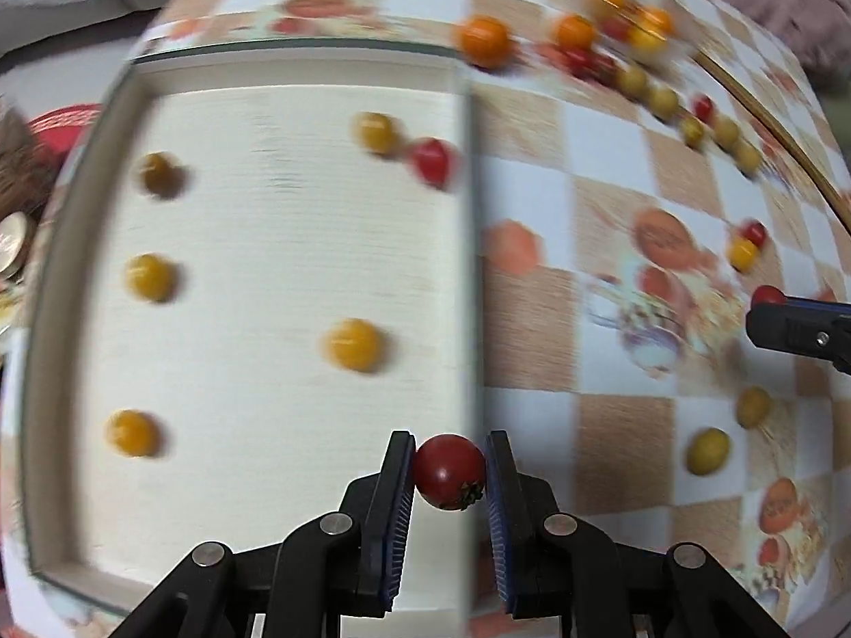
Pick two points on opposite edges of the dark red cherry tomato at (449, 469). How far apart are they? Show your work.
Real size: about 2.2 cm
Edges: (449, 433), (449, 510)
Size in the image = 510 - 433 = 77 px
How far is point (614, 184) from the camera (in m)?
0.236
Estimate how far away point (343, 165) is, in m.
0.202
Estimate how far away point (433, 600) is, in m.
0.164
